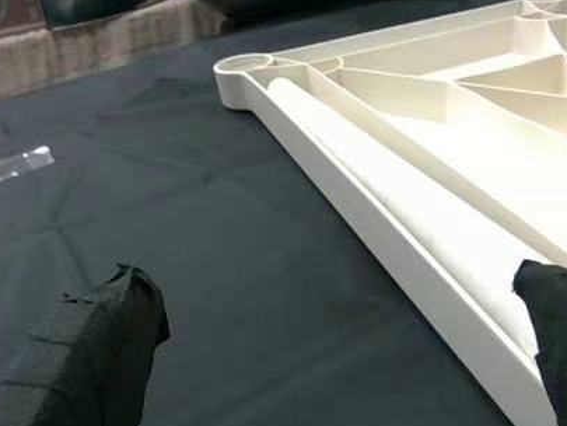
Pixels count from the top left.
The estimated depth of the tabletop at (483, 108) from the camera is 360 millimetres.
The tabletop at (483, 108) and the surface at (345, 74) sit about 123 millimetres from each other.
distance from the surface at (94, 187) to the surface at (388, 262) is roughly 231 millimetres
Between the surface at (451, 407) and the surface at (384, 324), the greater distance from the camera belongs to the surface at (384, 324).
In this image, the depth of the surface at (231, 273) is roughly 293 millimetres.
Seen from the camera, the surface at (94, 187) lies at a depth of 404 millimetres.
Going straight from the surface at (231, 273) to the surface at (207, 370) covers 65 millimetres.
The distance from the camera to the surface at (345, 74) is 445 millimetres.
